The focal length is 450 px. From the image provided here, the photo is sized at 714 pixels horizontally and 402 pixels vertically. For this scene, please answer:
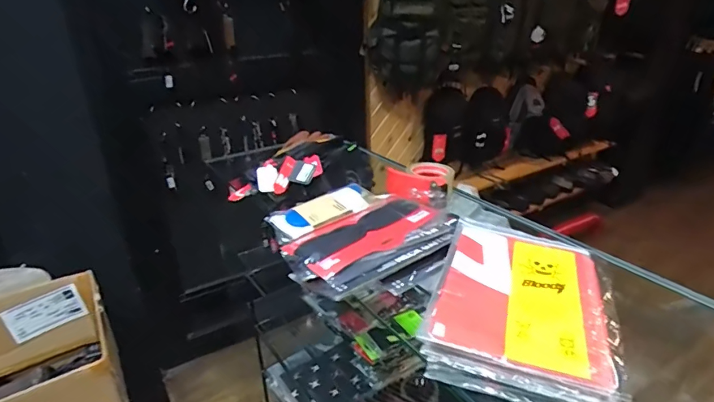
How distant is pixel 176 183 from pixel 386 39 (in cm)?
94.4

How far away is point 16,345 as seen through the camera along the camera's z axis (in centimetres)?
145.3

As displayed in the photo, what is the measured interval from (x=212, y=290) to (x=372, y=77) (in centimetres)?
112.3

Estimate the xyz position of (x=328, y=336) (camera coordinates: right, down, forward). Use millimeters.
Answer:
(-87, 412, 1380)

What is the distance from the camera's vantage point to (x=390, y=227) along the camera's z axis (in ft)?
2.465

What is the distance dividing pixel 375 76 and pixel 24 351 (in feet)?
5.205

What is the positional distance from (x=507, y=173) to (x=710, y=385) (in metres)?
1.298

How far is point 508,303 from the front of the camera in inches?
22.60

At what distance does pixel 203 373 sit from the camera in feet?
6.645

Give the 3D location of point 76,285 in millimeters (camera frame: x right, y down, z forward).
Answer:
(-892, 267, 1443)

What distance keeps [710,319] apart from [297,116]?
2035 millimetres

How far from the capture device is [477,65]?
6.950 ft

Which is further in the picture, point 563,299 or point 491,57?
point 491,57

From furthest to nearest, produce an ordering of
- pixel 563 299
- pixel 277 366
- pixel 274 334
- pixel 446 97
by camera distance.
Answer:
pixel 446 97 → pixel 274 334 → pixel 277 366 → pixel 563 299

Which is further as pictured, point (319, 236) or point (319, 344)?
point (319, 344)

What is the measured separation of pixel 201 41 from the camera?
1579mm

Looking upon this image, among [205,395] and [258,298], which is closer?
[258,298]

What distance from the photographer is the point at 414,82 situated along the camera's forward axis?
1.892m

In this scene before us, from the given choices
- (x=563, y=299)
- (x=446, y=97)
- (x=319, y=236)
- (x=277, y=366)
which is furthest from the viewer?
(x=446, y=97)

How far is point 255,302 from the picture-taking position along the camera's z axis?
4.391 feet

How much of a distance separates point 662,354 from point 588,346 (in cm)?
205.9

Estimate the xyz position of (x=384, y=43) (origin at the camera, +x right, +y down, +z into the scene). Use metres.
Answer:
(0.103, -0.594, 1.709)

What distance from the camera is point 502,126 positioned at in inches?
92.03
